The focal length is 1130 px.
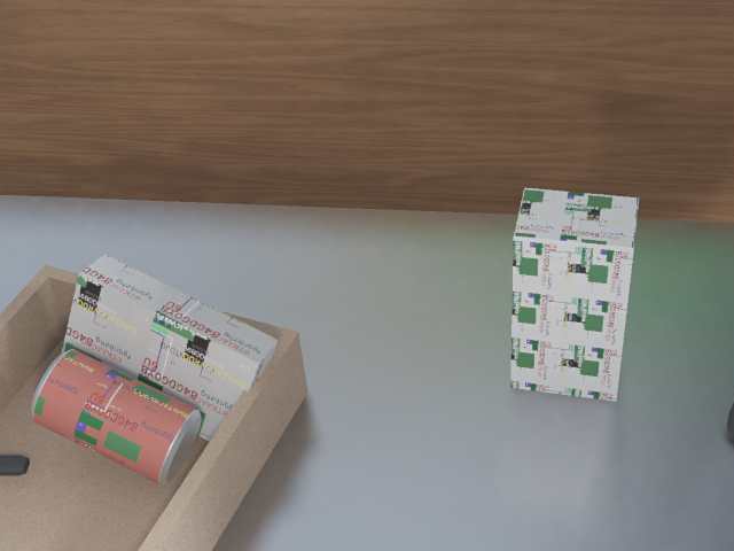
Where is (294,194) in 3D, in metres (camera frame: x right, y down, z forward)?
(-0.094, -0.104, 1.447)

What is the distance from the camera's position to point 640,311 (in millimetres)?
1036

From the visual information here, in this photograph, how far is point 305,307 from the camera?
107.3cm

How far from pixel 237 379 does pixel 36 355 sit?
0.239 m

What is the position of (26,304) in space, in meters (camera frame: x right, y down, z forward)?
(-0.302, 0.026, 0.998)

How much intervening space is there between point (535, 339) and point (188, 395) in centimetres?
28.9

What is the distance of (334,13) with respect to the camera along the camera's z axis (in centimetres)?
125.8

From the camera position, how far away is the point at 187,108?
1.379 meters

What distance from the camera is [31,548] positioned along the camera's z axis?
2.917ft

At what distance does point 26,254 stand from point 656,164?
2.370ft

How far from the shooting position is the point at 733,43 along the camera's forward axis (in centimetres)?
121.1

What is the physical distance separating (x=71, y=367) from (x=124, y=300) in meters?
0.067

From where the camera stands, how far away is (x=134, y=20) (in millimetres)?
1303

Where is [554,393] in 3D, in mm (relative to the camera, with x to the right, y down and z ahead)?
(161, 101, 970)

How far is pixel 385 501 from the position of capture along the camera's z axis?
35.49 inches

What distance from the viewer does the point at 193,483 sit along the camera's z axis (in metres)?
0.834
